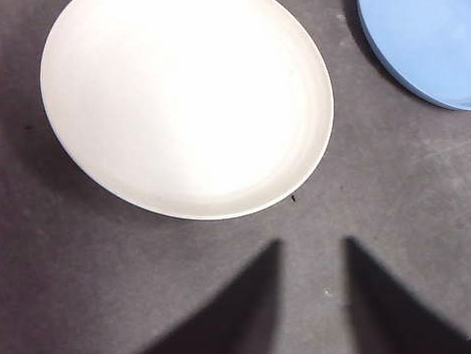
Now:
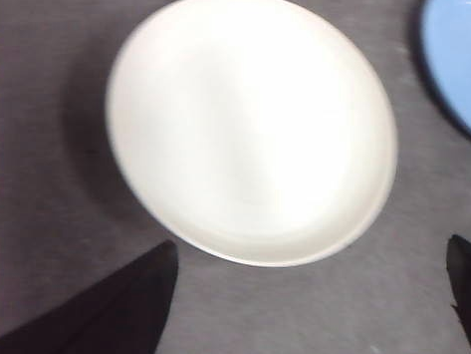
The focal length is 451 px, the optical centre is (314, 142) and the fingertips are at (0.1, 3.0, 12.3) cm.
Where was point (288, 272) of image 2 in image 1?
[237, 229]
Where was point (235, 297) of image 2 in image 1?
[184, 255]
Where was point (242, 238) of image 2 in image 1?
[186, 198]
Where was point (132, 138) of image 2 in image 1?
[66, 110]
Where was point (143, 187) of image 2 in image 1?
[82, 156]
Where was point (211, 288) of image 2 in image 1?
[159, 249]
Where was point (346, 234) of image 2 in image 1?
[289, 187]
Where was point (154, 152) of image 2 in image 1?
[92, 122]
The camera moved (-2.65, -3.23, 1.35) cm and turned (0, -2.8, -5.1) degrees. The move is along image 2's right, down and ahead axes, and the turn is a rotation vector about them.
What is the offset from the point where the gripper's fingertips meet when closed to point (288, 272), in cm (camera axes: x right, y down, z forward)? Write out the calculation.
Same point in image 1: (237, 229)
Lens distortion: small
Corrected for the turn = (237, 229) rotated by (0, 2.8, 5.1) degrees = (252, 222)
Disparity in y = 222 - 272 = -50 px
Pixels from centre = 222 - 142 = 80 px
Depth = (focal length * move down - pixels from centre * move ahead) / disparity = (451 * (-3.23) - 80 * 1.35) / (-50) = (-1456.73 - 108) / (-50) = -1564.73 / (-50) = 31.3 cm
Right of the camera = (x - centre x) * depth / focal length = (288 - 314) * 31.3 / 451 = -1.8 cm
Down from the camera = (y - centre y) * depth / focal length = (272 - 142) * 31.3 / 451 = 9.0 cm
From the fingertips = (right, down, depth) - fingertips = (-1.8, 9.0, 31.3) - (0.1, 3.0, 12.3) = (-1.9, 6.0, 19.0) cm
Would the fingertips close on that exact spot? no
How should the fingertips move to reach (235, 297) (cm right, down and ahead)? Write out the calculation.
Same point in image 1: (184, 255)
Lens distortion: small
Corrected for the turn = (184, 255) rotated by (0, 2.8, 5.1) degrees = (198, 243)
Disparity in y = 243 - 297 = -54 px
Pixels from centre = 243 - 142 = 101 px
Depth = (focal length * move down - pixels from centre * move ahead) / disparity = (451 * (-3.23) - 101 * 1.35) / (-54) = (-1456.73 - 136.35) / (-54) = -1593.08 / (-54) = 29.5 cm
Right of the camera = (x - centre x) * depth / focal length = (235 - 314) * 29.5 / 451 = -5.2 cm
Down from the camera = (y - centre y) * depth / focal length = (297 - 142) * 29.5 / 451 = 10.1 cm
From the fingertips = (right, down, depth) - fingertips = (-5.2, 10.1, 29.5) - (0.1, 3.0, 12.3) = (-5.3, 7.1, 17.2) cm
Would the fingertips close on that exact spot? no
